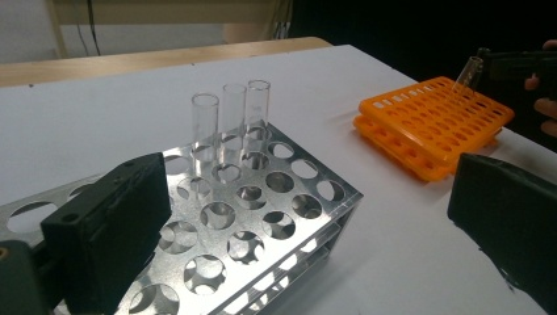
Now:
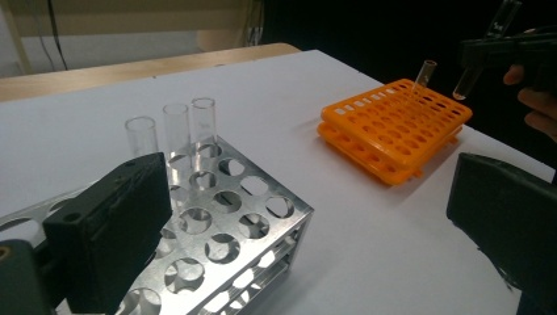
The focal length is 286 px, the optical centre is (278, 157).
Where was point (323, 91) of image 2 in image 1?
[357, 85]
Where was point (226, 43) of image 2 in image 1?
[252, 38]
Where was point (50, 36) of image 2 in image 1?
[87, 24]
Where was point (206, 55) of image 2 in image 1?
[240, 46]
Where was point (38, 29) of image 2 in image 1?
[76, 17]
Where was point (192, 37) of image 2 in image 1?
[218, 30]
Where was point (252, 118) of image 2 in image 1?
[288, 108]
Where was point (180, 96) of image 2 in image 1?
[218, 83]
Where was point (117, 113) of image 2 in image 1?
[159, 96]
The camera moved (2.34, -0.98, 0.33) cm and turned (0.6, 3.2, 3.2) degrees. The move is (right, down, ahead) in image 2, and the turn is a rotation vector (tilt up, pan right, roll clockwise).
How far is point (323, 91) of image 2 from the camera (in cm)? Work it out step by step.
Match in image 1: (357, 85)
Lens distortion: small
With the camera's turn undone = (357, 85) rotated by (-0.6, -3.2, -3.2) degrees = (336, 85)
Disparity in x = 336 - 323 = 13 px
Pixels from centre = 336 - 278 = 58 px
Depth = (focal length · move right - pixels from centre · move ahead) / disparity = (286 · 2.34 - 58 · 0.33) / 13 = (669.24 - 19.14) / 13 = 650.1 / 13 = 50.0 cm
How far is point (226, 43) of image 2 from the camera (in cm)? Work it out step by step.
Match in image 1: (252, 38)
Lens distortion: small
With the camera's turn undone = (252, 38) rotated by (-0.6, -3.2, -3.2) degrees = (229, 43)
Disparity in x = 229 - 226 = 3 px, too small to triangulate
Estimated depth ≈ 195.4 cm
